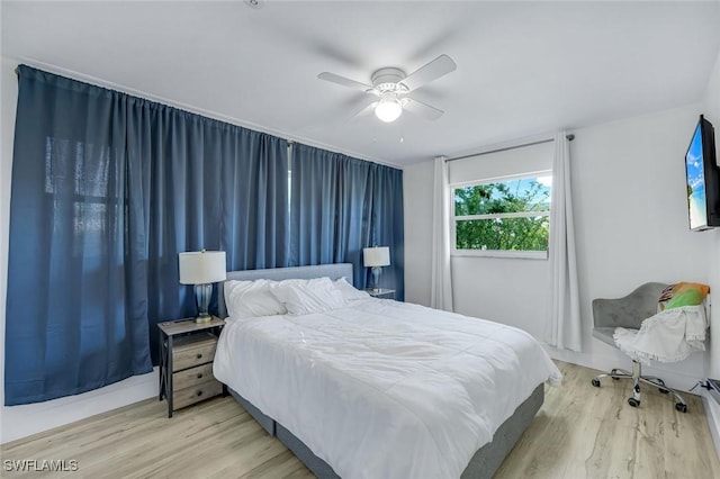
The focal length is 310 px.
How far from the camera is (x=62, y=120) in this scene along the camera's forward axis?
7.39 feet

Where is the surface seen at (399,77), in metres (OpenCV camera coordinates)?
(0.29, -1.18, 2.21)

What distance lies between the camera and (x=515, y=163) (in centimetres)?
391

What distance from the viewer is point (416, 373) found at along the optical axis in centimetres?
161

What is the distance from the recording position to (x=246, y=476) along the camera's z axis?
178cm

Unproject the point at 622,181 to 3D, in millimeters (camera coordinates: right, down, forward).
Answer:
(2729, -602, 3178)

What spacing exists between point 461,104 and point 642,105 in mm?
1672

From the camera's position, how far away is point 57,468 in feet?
6.04

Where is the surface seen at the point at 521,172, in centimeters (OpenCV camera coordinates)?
(204, -85, 387)

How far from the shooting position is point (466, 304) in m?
4.36

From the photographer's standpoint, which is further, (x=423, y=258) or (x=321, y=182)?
(x=423, y=258)

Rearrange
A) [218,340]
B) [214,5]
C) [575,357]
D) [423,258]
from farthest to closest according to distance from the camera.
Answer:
[423,258], [575,357], [218,340], [214,5]

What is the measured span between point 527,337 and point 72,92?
3.86 meters

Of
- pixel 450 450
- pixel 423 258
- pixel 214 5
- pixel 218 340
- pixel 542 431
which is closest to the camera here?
pixel 450 450

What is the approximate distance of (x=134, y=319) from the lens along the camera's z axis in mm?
2506

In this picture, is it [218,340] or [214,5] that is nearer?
[214,5]

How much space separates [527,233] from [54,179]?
4700 mm

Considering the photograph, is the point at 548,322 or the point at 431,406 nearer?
the point at 431,406

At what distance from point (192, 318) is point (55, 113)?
1.88 m

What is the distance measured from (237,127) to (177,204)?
105cm

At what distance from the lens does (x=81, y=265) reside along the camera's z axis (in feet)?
7.51

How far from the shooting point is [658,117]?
9.71 feet

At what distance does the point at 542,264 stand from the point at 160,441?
4088mm
